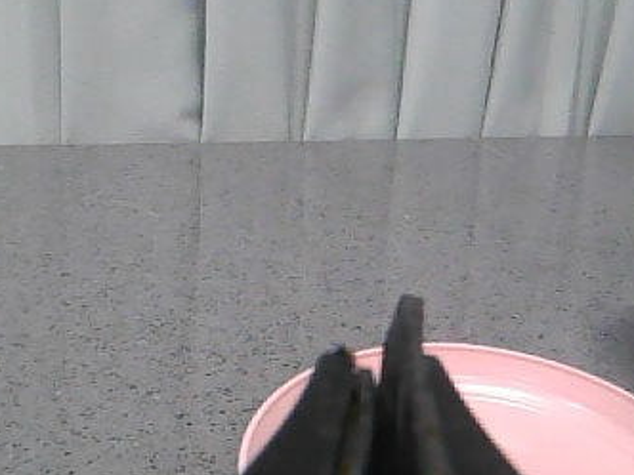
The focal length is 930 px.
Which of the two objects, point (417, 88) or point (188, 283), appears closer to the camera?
point (188, 283)

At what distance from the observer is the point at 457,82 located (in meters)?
0.903

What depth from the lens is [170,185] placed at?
0.731 metres

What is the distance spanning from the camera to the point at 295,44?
2.750 feet

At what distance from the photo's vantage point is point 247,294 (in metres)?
0.561

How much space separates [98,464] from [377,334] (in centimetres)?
17.8

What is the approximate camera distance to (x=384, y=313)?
547 mm

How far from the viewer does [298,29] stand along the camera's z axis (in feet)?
2.745

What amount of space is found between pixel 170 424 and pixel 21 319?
132 millimetres

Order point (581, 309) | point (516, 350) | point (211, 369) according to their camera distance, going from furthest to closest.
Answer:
point (581, 309)
point (516, 350)
point (211, 369)

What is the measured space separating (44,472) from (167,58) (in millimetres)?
479

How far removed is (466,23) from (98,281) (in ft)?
1.549

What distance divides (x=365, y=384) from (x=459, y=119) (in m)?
0.825

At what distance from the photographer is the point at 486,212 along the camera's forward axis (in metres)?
0.721

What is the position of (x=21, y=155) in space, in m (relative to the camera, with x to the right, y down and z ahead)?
(-0.235, -0.066, 0.771)

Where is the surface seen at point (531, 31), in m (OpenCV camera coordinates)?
(0.212, -0.203, 0.906)

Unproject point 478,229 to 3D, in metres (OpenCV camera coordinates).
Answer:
(0.119, -0.006, 0.686)

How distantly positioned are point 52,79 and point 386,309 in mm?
389

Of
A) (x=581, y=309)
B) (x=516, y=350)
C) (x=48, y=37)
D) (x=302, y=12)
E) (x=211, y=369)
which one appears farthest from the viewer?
(x=302, y=12)

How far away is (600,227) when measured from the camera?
70.6 centimetres

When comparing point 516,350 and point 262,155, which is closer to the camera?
point 516,350

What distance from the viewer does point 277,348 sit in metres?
0.504

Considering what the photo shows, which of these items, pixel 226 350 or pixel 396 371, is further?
pixel 226 350
